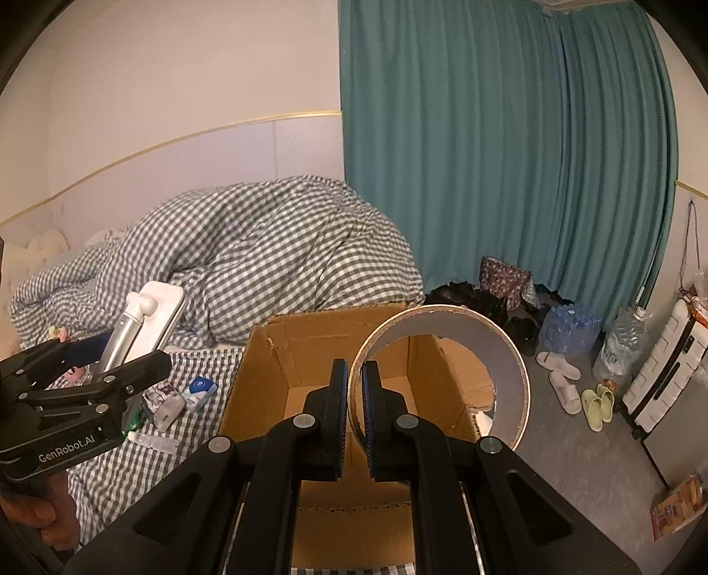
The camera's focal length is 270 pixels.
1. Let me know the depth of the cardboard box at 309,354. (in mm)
423 millimeters
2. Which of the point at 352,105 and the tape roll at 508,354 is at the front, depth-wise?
the tape roll at 508,354
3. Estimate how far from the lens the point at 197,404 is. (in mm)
406 millimeters
